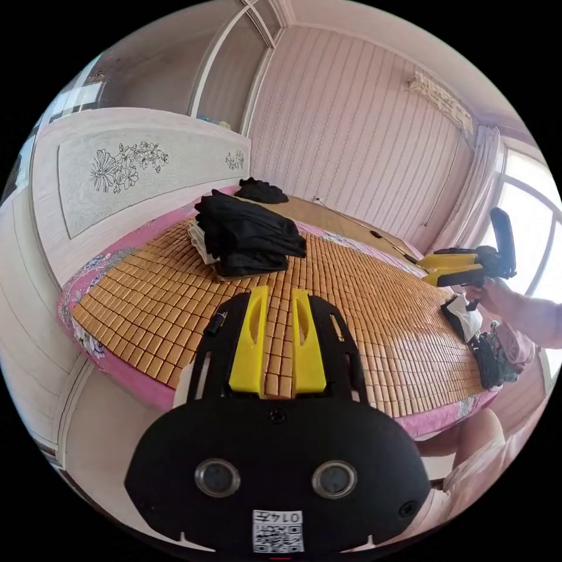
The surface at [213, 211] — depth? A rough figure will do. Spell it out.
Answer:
Forty centimetres.
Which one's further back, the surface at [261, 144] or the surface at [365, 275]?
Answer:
The surface at [261, 144].
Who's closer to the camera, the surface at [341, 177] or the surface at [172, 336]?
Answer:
The surface at [172, 336].
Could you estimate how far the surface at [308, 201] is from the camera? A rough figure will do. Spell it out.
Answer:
One hundred seventy-two centimetres.
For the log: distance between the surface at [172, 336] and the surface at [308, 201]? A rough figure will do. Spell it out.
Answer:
One hundred eighty-seven centimetres.
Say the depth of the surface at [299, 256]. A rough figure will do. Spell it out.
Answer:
Fifty-four centimetres.
